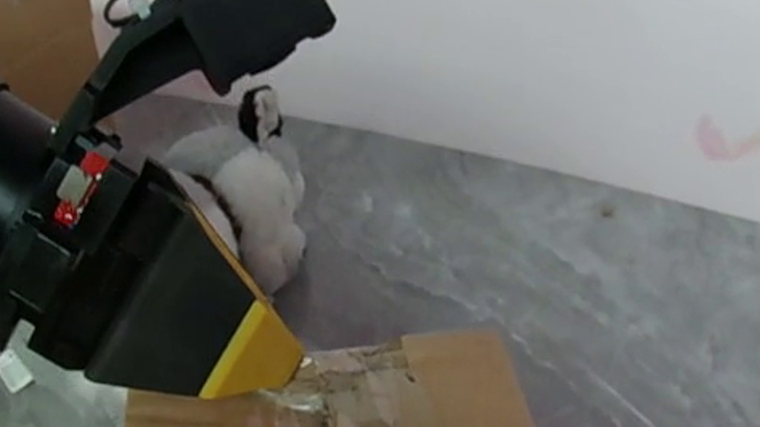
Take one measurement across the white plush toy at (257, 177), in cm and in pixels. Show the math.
True size ≈ 9.9 cm
Edges: (217, 125), (306, 239)
Size in the image = √((306 − 217)² + (239 − 125)²) = 145 px
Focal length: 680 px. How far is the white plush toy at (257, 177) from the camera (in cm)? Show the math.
Distance = focal length × true size / size in the image = 680 × 9.9 / 145 = 46.4 cm
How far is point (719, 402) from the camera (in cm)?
39.6
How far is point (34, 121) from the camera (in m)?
0.18
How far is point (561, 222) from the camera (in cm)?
52.7
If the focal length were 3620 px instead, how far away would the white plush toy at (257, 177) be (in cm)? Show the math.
Distance = focal length × true size / size in the image = 3620 × 9.9 / 145 = 247.2 cm
